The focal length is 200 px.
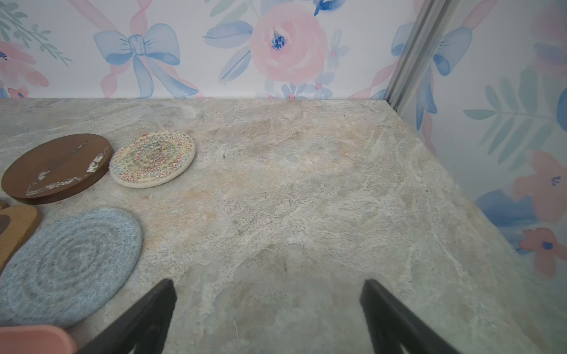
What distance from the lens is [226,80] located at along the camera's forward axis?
0.402 meters

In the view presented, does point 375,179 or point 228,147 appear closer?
point 375,179

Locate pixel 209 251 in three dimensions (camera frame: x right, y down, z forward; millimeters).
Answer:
(-59, 66, 190)

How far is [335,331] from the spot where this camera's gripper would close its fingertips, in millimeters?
98

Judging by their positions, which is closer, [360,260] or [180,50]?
[360,260]

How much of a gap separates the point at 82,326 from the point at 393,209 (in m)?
0.304

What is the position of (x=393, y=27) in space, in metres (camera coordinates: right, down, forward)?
(0.223, -0.254, 0.361)

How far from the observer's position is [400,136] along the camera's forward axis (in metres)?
0.331

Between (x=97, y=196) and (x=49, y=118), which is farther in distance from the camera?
(x=49, y=118)

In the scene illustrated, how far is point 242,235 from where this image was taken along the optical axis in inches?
7.94

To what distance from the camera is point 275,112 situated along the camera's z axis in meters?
0.364

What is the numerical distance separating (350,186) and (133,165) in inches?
11.34

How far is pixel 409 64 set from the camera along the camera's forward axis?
0.377 metres

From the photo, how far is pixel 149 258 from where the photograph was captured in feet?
0.598

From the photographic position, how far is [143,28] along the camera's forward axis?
339mm

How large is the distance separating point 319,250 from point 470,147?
0.921 feet

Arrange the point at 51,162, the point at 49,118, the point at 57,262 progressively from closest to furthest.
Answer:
1. the point at 57,262
2. the point at 51,162
3. the point at 49,118

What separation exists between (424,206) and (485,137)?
0.141 metres

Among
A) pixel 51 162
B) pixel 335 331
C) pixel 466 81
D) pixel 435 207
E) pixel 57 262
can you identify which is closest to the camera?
pixel 335 331

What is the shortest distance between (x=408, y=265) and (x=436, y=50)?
35.3cm

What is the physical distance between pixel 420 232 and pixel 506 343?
0.294ft

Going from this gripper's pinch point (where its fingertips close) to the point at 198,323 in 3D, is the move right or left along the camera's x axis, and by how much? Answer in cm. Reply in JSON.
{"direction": "left", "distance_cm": 5.7}

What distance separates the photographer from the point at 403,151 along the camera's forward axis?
0.998 feet

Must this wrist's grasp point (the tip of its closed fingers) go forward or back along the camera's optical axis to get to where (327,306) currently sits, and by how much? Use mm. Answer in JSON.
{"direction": "forward", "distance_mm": 70}

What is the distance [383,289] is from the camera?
8.2cm

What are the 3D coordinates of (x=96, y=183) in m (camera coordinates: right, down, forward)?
(-0.219, 0.007, 0.250)

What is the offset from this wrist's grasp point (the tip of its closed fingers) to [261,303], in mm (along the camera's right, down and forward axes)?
(-8, 47, 70)
